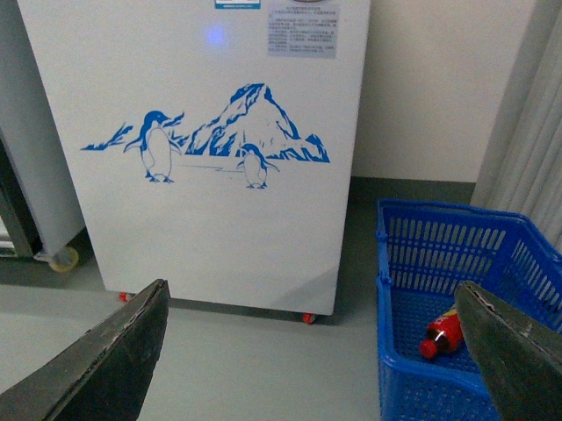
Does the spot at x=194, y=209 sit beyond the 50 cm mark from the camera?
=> yes
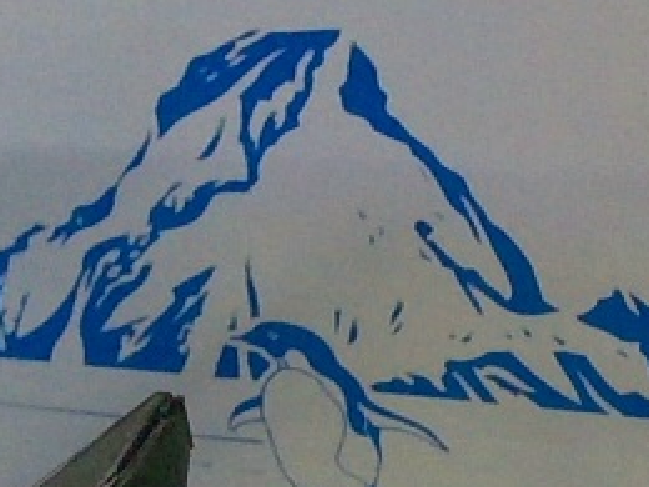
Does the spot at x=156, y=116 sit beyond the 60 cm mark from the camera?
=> no
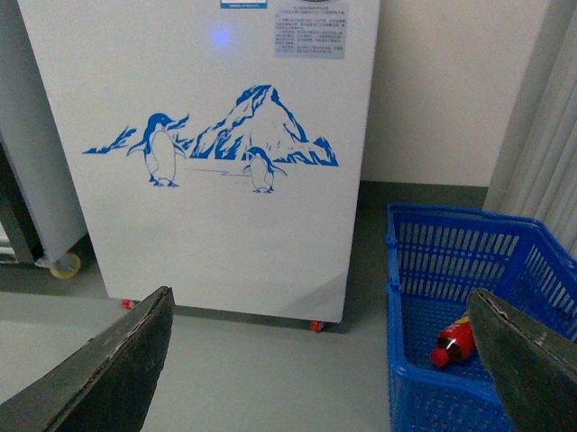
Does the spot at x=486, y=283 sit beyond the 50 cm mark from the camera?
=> yes
